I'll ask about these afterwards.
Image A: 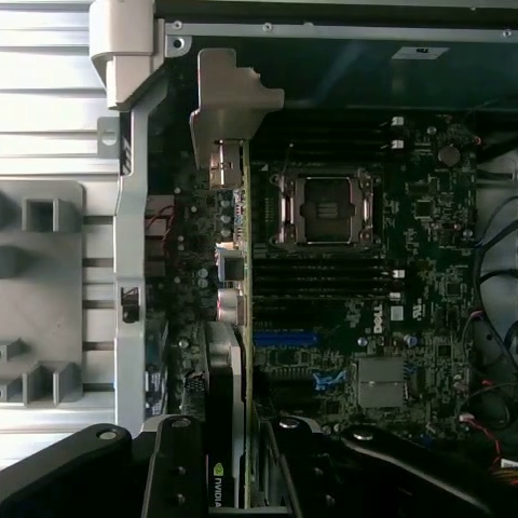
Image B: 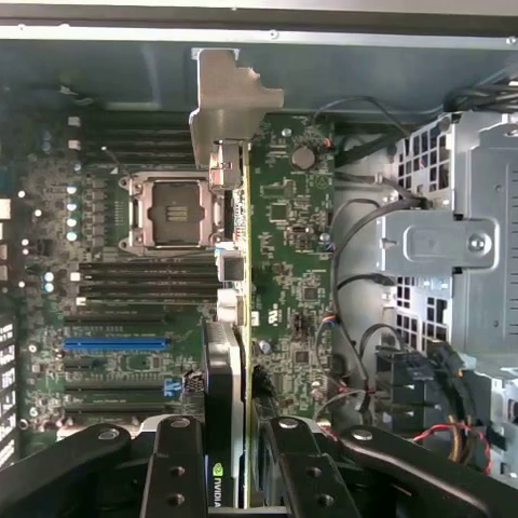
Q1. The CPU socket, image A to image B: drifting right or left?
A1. left

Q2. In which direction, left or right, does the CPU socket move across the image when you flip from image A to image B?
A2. left

